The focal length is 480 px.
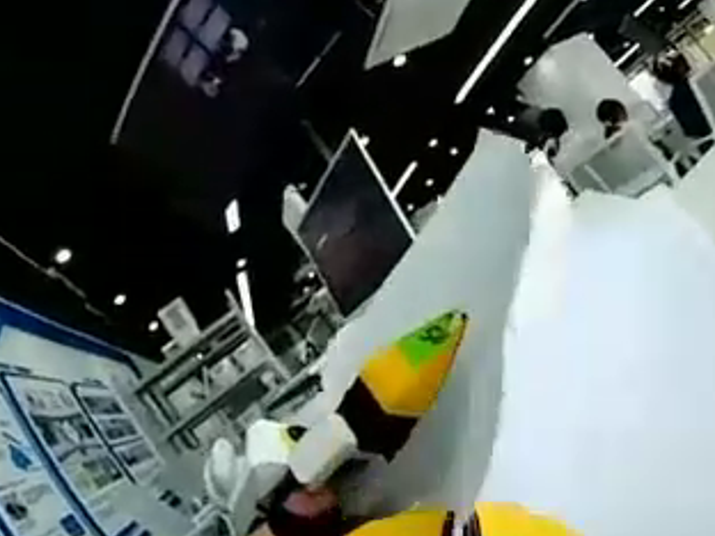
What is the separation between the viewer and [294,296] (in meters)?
5.551

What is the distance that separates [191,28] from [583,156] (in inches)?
105.62

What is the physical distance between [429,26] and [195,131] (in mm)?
3084

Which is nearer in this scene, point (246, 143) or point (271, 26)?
point (271, 26)

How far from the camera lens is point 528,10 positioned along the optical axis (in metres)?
4.411

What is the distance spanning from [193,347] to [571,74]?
549.5cm

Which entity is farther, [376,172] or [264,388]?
[264,388]

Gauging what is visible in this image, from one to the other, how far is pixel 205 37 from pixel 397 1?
253.0cm

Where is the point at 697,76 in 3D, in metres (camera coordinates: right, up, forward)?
(1.743, 1.069, 1.953)

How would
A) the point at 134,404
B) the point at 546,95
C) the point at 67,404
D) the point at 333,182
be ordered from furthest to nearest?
the point at 546,95, the point at 134,404, the point at 67,404, the point at 333,182

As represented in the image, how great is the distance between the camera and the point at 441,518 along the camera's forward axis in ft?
0.313

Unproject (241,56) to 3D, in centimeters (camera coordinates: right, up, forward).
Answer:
(-21.5, 36.4, 77.1)

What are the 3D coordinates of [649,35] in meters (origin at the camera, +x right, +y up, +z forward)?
(2.094, 1.817, 2.844)

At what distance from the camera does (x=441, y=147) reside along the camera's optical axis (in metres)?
5.502

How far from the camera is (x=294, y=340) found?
5476 millimetres

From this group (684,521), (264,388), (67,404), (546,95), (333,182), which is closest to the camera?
(684,521)

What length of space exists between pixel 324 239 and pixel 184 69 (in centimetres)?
43.1

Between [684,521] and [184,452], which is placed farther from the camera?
[184,452]

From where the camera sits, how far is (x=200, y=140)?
897mm

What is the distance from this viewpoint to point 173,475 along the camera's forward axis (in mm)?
3684

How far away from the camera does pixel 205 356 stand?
489.8cm

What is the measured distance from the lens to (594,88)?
17.612 ft

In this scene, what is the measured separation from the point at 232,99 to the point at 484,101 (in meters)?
5.208
